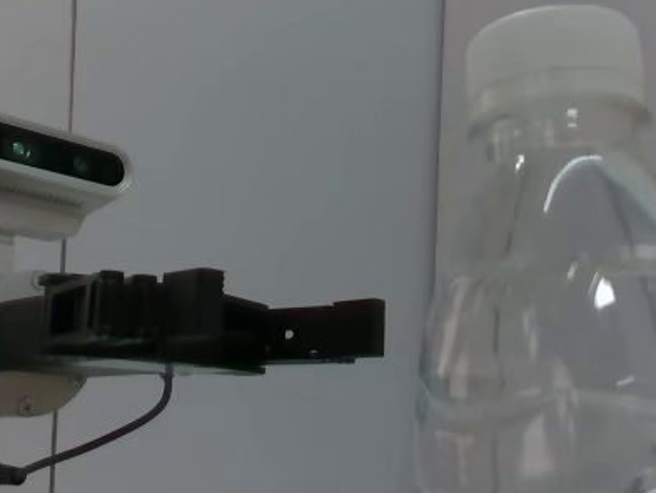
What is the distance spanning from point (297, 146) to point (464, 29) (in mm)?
190

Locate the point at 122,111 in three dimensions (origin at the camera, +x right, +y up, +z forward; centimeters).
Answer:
(-17.4, 11.5, 85.5)

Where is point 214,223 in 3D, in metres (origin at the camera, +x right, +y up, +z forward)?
(-0.100, 0.021, 0.891)

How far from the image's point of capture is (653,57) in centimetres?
68.4

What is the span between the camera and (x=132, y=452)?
0.872 m

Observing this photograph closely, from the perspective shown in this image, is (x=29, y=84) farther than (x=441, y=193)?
No

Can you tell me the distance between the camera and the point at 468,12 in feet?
3.027

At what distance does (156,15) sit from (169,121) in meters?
0.091

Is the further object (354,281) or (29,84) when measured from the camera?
(354,281)

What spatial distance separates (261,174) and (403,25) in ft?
0.666

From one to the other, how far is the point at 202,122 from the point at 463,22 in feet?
0.856

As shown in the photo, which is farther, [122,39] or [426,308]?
[426,308]

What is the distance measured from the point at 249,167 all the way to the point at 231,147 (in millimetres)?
24

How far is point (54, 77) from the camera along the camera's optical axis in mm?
832

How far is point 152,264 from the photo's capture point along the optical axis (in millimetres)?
872

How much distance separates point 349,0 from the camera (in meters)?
0.932

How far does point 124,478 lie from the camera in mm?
870

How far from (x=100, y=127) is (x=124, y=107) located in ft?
0.086

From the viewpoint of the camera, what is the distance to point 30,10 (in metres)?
0.823

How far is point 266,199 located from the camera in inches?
35.77

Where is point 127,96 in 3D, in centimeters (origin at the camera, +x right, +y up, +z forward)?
(-17.0, 12.8, 85.6)
